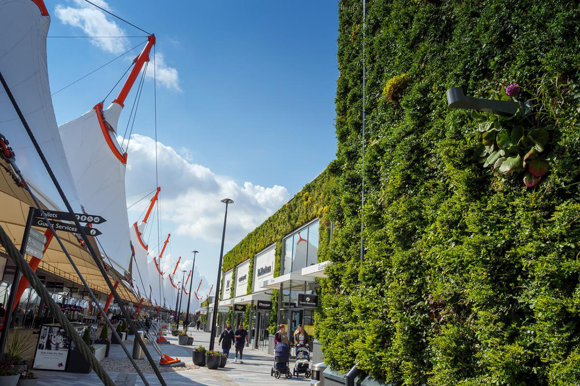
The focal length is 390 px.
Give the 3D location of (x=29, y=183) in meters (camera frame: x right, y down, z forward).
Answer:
(-5.76, -0.21, 8.73)

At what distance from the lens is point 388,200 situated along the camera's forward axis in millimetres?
6730

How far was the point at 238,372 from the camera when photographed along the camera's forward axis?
49.0 feet

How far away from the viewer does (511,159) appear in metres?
4.47

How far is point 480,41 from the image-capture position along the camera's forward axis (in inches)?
216

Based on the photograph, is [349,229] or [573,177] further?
[349,229]

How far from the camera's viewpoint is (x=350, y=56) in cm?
954

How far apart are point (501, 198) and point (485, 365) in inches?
73.3

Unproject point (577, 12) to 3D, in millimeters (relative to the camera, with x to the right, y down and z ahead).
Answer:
(3142, -1976, 4312)

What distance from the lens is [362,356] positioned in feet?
20.7

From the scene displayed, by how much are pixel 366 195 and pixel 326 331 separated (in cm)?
286

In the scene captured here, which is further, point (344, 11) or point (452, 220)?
point (344, 11)

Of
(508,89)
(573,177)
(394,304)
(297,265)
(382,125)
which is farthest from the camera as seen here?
(297,265)

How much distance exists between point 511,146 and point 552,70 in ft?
3.08

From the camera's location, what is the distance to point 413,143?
629cm

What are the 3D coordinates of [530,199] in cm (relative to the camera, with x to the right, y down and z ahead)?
(260, 8, 426)

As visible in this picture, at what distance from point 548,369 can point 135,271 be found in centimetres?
3971

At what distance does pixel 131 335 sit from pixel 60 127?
19.1 meters

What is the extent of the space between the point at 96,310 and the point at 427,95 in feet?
172

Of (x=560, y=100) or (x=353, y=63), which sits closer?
(x=560, y=100)

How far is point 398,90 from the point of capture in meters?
7.14

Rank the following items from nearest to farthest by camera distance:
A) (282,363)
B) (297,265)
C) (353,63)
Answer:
1. (353,63)
2. (282,363)
3. (297,265)

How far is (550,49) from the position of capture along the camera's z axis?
450 centimetres
